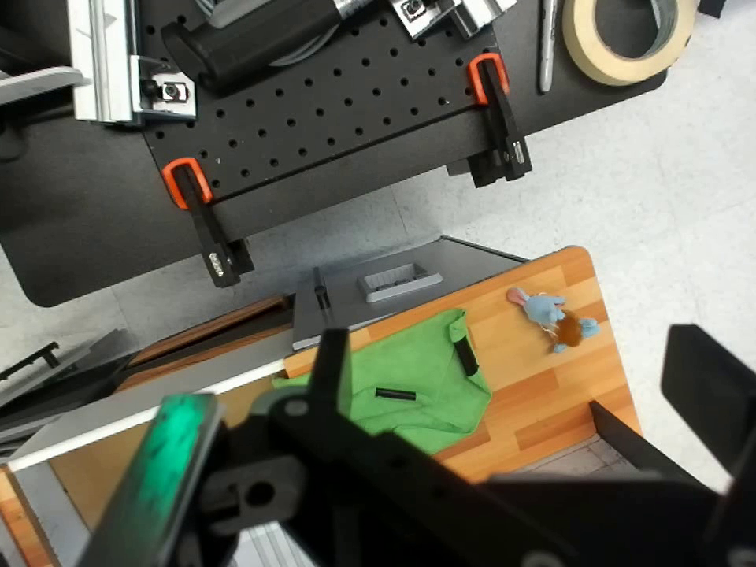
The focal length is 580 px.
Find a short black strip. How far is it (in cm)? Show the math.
Position in the image: (400, 394)
Endpoints: (376, 392), (416, 396)
Size in the image = √((416 − 376)² + (396 − 392)²) = 40 px
Real size ≈ 4.8 cm
Distance from the camera = focal length × real size / size in the image = 580 × 4.8 / 40 = 69.6 cm
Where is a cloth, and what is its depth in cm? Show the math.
Position in the image: (410, 363)
Endpoints: (393, 334), (443, 448)
Size in the image = √((443 − 393)² + (448 − 334)²) = 124 px
Real size ≈ 14.8 cm
Distance from the camera = focal length × real size / size in the image = 580 × 14.8 / 124 = 69.2 cm
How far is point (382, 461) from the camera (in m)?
0.090
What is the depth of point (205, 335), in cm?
108.3
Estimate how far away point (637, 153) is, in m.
1.303
